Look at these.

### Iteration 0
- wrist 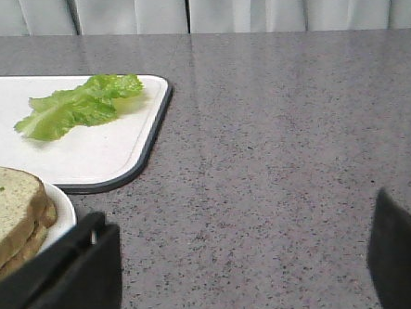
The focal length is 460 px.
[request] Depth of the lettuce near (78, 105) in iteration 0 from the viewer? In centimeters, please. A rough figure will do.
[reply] Roughly 54 centimeters
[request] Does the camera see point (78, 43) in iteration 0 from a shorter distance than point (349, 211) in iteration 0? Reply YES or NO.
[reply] NO

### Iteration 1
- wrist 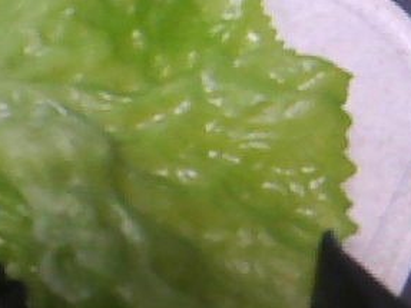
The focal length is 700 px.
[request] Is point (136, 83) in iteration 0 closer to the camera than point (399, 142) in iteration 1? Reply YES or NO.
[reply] NO
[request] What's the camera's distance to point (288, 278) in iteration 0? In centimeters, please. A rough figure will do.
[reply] Roughly 34 centimeters
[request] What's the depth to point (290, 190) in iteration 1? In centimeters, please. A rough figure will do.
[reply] Roughly 14 centimeters
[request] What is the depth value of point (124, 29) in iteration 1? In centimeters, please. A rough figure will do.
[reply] Roughly 14 centimeters
